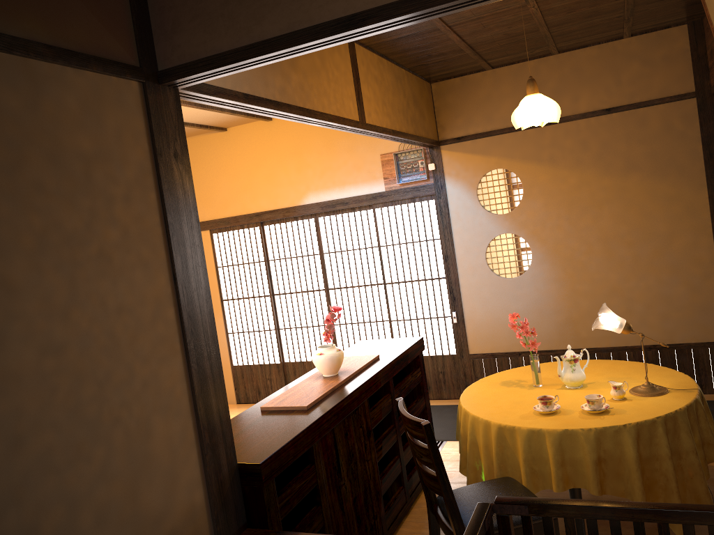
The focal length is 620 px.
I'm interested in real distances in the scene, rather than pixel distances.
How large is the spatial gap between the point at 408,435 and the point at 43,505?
164 cm

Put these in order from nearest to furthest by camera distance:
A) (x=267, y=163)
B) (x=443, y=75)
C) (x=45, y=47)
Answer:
(x=45, y=47)
(x=443, y=75)
(x=267, y=163)

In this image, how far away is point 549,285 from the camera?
18.3 ft

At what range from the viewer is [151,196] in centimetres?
218

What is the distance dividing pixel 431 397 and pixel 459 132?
8.49 ft

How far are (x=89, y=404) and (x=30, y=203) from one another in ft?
2.00

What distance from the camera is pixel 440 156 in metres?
5.83

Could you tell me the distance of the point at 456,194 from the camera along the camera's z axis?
582cm

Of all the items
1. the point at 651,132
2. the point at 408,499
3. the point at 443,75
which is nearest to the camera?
the point at 408,499

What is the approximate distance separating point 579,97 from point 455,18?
187cm

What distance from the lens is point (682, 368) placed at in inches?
205

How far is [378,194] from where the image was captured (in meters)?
6.11

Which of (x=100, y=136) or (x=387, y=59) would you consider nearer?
(x=100, y=136)

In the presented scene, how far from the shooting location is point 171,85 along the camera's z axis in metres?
2.30

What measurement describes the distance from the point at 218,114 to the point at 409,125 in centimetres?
199

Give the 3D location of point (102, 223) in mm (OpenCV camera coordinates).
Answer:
(-806, -81, 1954)

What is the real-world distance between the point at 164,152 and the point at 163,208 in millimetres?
206

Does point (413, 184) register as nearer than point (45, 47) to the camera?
No

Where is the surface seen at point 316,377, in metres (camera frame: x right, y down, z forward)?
(-0.23, 0.74, 3.56)

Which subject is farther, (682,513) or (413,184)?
(413,184)

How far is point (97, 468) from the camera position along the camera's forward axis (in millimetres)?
1828

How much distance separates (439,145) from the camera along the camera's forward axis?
5.82 meters

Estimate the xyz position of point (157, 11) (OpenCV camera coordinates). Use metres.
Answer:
(-0.72, -0.86, 2.24)
